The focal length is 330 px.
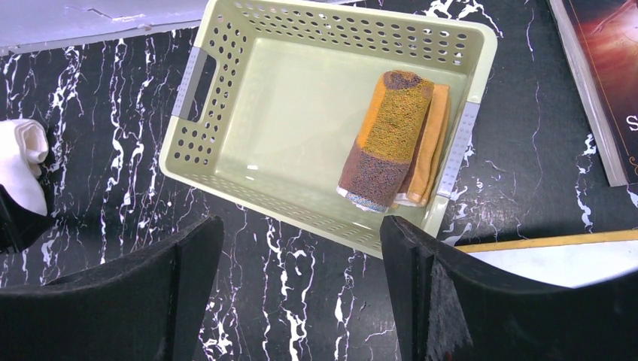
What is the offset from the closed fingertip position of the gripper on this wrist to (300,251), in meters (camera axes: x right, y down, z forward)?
(-0.014, 0.063, 0.236)

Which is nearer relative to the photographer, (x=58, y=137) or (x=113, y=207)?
(x=113, y=207)

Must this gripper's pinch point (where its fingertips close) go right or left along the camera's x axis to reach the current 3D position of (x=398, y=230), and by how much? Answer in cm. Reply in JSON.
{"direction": "right", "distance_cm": 3.7}

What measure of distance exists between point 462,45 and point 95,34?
56.1 cm

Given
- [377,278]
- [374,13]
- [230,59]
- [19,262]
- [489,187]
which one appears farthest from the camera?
[19,262]

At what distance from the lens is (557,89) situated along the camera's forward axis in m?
0.312

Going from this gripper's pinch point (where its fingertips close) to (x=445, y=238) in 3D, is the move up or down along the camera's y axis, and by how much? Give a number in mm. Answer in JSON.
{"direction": "down", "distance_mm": 39}

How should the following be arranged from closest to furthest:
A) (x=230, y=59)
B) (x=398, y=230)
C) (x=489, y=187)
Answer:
1. (x=398, y=230)
2. (x=489, y=187)
3. (x=230, y=59)

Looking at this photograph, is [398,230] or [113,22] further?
[113,22]

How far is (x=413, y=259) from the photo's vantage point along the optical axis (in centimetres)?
10.3

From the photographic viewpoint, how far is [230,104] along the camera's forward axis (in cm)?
41.9

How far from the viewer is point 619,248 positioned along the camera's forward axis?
198mm

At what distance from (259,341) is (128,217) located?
10.42 inches

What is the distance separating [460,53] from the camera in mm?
309

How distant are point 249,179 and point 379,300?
211 mm

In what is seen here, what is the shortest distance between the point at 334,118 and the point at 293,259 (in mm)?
173

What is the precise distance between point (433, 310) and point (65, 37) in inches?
28.24

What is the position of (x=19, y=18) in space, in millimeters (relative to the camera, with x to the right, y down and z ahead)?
(-490, -271, 531)

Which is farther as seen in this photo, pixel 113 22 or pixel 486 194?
pixel 113 22

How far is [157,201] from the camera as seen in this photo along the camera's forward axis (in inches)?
18.14

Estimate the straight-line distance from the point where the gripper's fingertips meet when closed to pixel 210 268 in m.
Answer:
0.044

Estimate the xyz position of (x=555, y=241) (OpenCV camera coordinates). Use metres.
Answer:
(0.164, 0.040, 0.225)

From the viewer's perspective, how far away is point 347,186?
0.311m

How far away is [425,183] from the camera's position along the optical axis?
31.5 centimetres

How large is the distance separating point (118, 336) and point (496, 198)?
335 millimetres

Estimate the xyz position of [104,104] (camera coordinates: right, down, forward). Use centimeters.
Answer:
(-34.1, -12.6, 51.1)

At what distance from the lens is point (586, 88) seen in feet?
0.964
